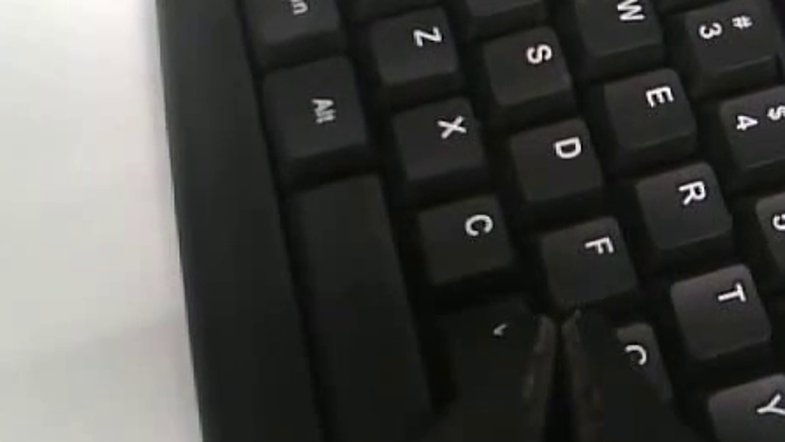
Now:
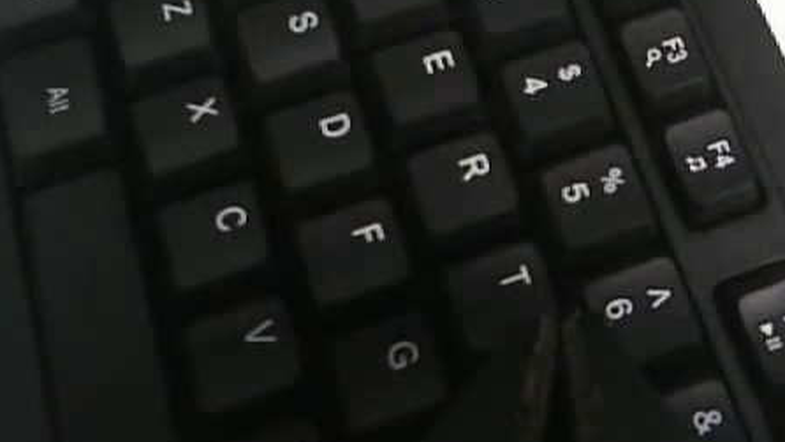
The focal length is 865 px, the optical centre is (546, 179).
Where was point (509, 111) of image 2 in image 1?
[723, 145]
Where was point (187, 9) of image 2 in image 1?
[436, 36]
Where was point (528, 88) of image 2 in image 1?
[740, 125]
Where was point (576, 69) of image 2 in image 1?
[784, 110]
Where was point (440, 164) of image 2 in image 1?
[663, 189]
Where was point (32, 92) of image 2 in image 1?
[299, 102]
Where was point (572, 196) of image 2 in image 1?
[782, 225]
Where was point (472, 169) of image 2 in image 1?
[691, 195]
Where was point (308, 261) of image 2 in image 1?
[548, 267]
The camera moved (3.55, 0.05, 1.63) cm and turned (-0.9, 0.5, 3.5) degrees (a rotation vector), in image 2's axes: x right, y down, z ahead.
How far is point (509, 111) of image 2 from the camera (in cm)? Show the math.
In image 1: (723, 145)
Lens distortion: small
With the camera's turn undone = (723, 145) rotated by (0.9, -0.5, -3.5) degrees = (712, 121)
Shift in x = 712 − 509 = 203 px
Pixels from centre = 712 − 546 = 166 px
Depth = (focal length × move right − pixels from centre × move ahead) ÷ shift = (865 × 3.55 − 166 × 1.63) ÷ 203 = (3070.75 − 270.58) ÷ 203 = 2800.17 ÷ 203 = 13.8 cm
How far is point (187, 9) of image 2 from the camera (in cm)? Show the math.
In image 1: (436, 36)
Lens distortion: small
With the camera's turn undone = (436, 36) rotated by (0.9, -0.5, -3.5) degrees = (419, 29)
Shift in x = 419 − 187 = 232 px
Pixels from centre = 419 − 546 = -127 px
Depth = (focal length × move right − pixels from centre × move ahead) ÷ shift = (865 × 3.55 − (-127) × 1.63) ÷ 232 = (3070.75 − (-207.01)) ÷ 232 = 3277.76 ÷ 232 = 14.1 cm
